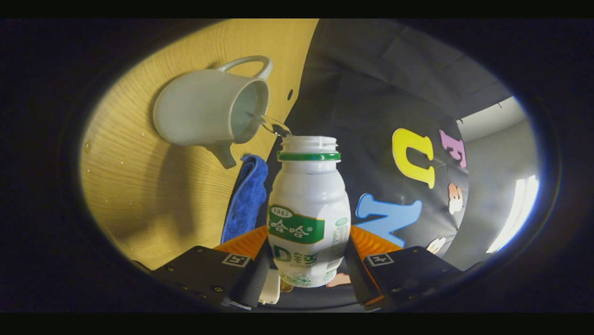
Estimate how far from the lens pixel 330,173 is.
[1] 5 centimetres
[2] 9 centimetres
[2] 9 centimetres
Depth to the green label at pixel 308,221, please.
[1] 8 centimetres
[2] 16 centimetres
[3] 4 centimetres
[1] 8 centimetres
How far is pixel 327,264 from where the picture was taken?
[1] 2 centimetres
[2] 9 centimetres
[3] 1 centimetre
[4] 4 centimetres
[2] 9 centimetres
